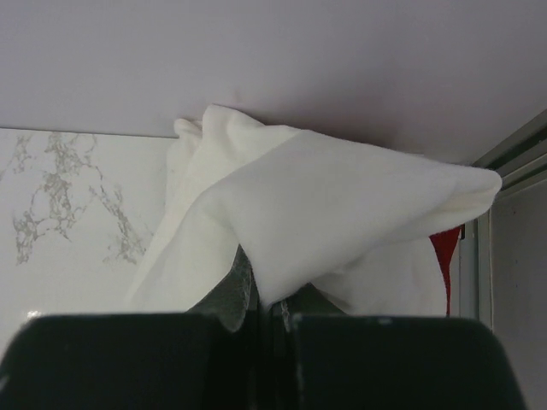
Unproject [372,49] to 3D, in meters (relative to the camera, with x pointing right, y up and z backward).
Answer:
(0.052, 0.082, -0.173)

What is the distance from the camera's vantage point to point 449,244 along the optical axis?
0.845 ft

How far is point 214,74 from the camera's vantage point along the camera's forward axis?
0.707ft

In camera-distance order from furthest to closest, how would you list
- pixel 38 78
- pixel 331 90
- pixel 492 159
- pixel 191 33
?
pixel 492 159 > pixel 38 78 > pixel 331 90 > pixel 191 33

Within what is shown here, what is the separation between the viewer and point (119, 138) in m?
0.34

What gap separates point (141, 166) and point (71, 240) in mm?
96

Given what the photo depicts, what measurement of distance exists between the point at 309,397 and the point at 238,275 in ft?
0.25

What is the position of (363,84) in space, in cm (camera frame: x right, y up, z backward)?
(5.7, 7.5, -20.6)

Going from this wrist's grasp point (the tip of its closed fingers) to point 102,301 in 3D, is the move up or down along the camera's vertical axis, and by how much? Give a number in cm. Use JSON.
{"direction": "down", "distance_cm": 6.6}

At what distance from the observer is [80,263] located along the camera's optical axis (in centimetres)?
31.1

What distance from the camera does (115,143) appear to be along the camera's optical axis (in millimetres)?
337

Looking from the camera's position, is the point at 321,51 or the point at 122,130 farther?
the point at 122,130

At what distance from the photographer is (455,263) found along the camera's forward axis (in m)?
0.29

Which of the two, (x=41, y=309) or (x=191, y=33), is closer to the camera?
(x=191, y=33)

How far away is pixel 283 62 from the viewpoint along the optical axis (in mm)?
195

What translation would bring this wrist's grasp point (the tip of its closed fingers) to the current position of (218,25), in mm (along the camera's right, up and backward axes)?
(-26, 113, -21)

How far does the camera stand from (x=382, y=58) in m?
0.18

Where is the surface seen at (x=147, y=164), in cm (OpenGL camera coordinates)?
(-12.3, 4.1, -32.8)

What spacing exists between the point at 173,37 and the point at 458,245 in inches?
10.83

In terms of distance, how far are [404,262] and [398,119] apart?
0.374 ft

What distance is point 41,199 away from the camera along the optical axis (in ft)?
1.09

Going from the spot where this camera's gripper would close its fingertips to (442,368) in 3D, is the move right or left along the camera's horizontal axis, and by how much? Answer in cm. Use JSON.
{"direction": "right", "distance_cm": 1.8}

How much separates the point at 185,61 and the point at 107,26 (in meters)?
0.04

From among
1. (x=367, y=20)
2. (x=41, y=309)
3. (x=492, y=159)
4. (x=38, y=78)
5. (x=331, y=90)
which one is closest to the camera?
(x=367, y=20)

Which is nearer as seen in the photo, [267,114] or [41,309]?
[267,114]

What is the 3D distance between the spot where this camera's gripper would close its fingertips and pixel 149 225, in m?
0.20

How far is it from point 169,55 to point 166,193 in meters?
0.13
